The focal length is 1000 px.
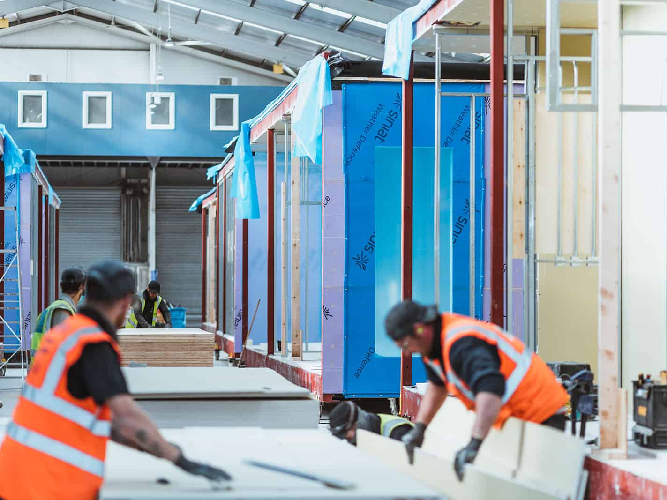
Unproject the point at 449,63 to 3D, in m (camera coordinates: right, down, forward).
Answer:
(1.35, -2.16, 11.65)

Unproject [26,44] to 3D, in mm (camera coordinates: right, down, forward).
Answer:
(-9482, -6341, 30799)

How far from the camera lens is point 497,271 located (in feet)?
25.6

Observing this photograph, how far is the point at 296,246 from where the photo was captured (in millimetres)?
14417

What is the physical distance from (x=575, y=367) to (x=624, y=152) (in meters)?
1.97

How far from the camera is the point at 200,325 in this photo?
1276 inches

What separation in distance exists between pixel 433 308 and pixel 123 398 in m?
1.87

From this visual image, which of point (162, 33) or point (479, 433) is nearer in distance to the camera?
point (479, 433)

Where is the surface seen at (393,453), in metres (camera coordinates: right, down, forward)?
(0.34, 1.16, 5.73)

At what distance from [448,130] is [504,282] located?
78.3 inches

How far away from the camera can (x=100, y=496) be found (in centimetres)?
343

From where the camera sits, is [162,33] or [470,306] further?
[162,33]

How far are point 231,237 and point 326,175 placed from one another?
9429 millimetres

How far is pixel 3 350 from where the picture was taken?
59.8ft

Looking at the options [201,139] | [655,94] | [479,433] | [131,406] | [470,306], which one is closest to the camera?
[131,406]

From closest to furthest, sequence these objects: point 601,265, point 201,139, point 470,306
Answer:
1. point 601,265
2. point 470,306
3. point 201,139

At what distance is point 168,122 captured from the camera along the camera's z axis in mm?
28417

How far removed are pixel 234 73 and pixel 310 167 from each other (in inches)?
577

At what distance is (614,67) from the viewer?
6396 millimetres

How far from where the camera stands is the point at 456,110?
482 inches

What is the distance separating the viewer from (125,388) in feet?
12.3

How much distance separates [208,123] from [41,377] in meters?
25.2

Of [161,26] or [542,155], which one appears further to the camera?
[161,26]
